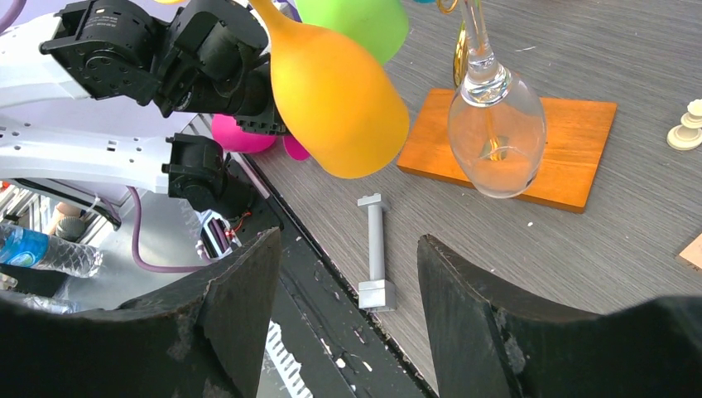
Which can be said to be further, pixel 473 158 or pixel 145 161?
pixel 145 161

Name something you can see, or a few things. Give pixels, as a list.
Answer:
- pink wine glass (235, 135)

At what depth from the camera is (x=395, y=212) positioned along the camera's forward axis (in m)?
0.46

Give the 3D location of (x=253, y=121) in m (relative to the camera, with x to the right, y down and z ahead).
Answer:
(-0.125, -0.099, 0.450)

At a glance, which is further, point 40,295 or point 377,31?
point 40,295

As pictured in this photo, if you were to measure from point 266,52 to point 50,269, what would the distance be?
0.58 meters

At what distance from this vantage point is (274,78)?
22.5 centimetres

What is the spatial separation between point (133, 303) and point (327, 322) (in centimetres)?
38.3

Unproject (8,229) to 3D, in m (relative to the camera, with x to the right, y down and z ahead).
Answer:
(-0.596, 0.050, 0.614)

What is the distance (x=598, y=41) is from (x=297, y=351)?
515 millimetres

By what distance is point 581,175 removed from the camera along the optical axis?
1.148 feet

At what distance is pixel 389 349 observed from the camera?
391 millimetres

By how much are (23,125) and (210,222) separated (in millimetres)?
276

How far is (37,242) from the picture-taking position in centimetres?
62.9

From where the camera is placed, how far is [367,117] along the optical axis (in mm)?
233

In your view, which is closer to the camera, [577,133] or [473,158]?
[473,158]

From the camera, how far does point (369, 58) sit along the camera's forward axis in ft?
0.77

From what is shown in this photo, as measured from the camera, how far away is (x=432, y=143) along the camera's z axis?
44.5 centimetres
